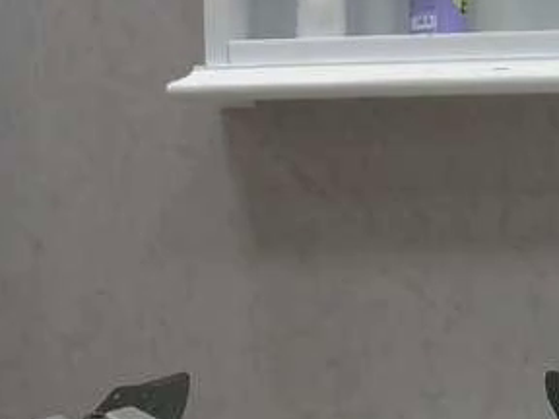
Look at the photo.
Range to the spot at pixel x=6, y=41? 0.700 m.
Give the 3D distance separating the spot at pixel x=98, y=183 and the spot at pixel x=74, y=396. 0.200 m.
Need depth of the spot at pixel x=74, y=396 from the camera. 0.714 m.
